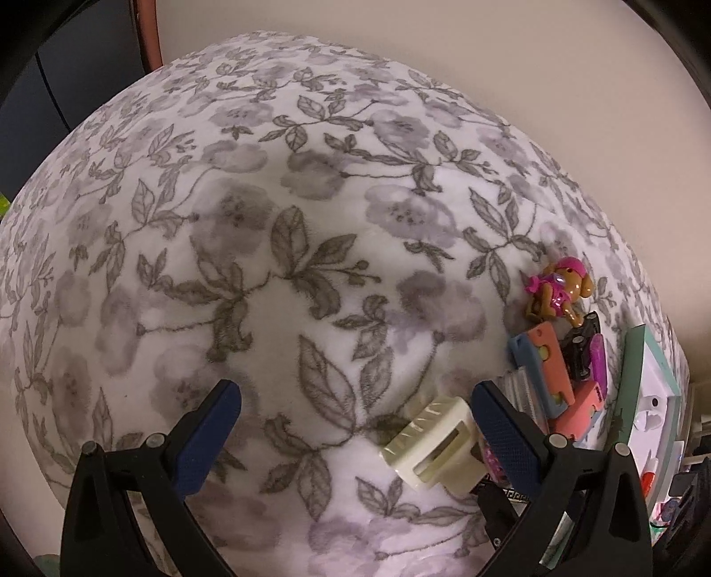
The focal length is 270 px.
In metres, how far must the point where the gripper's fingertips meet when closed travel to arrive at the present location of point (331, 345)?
0.032

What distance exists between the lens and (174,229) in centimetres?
16.7

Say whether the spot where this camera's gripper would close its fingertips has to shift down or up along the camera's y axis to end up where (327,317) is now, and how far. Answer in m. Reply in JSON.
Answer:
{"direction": "up", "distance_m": 0.028}

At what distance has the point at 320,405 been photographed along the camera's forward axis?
14.6 cm

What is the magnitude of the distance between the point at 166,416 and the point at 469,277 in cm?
22.6

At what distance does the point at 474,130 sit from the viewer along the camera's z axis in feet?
0.848

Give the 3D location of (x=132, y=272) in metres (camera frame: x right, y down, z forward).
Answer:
(-0.164, -0.024, 0.152)

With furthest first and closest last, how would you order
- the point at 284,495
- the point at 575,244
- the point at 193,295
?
the point at 575,244
the point at 193,295
the point at 284,495

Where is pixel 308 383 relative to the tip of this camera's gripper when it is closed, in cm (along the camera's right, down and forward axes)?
(-2.6, 0.9, 1.9)

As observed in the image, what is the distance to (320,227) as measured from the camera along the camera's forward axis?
0.596 ft

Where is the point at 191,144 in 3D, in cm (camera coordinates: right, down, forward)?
(-15.9, -15.8, 19.7)

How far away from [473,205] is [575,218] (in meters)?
0.170

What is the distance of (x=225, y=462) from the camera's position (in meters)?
0.127

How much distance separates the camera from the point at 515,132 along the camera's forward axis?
0.278 m

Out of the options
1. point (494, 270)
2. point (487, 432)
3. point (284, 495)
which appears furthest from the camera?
point (494, 270)

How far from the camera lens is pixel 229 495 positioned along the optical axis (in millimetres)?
120

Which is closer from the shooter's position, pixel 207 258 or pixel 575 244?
pixel 207 258

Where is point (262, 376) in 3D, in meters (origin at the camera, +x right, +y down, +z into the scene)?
(-0.052, 0.040, 0.147)

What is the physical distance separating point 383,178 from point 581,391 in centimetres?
24.1

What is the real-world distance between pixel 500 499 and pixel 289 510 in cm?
11.9

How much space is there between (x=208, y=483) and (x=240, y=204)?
7.48 inches

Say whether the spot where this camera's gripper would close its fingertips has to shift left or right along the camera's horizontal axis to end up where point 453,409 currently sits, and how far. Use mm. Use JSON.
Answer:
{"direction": "right", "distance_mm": 51}

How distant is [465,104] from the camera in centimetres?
28.1

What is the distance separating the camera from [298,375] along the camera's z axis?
0.150 m

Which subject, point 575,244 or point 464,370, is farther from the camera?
point 575,244

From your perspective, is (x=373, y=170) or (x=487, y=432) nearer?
(x=487, y=432)

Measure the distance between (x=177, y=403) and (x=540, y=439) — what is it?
18.0 cm
